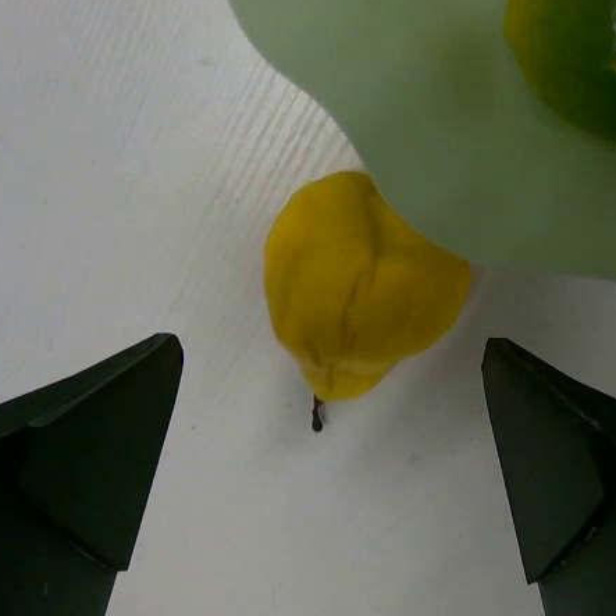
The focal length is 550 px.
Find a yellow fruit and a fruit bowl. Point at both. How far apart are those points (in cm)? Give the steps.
Yellow fruit: pixel (363, 292), depth ≈ 14.4 cm
Fruit bowl: pixel (388, 35), depth ≈ 14.0 cm
Offset across the image ≈ 6.7 cm
Depth offset = 14.4 - 14.0 = 0.4 cm
Distance = √(offset across the image² + depth offset²) = √(6.7² + 0.4²) = 6.7 cm
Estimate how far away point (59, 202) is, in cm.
21.3
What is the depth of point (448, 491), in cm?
22.7
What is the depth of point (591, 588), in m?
0.083
